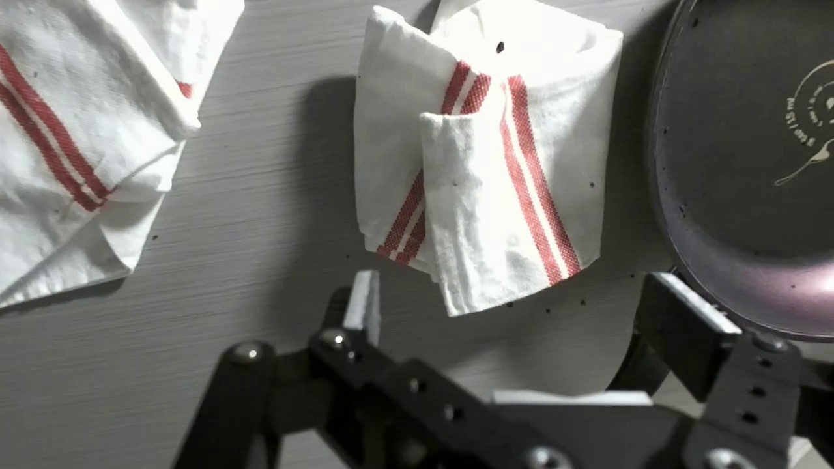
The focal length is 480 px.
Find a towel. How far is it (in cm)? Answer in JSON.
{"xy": [485, 93], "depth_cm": 26.4}
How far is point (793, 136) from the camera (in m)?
0.340
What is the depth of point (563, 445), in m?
0.085
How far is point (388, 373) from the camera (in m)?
0.096
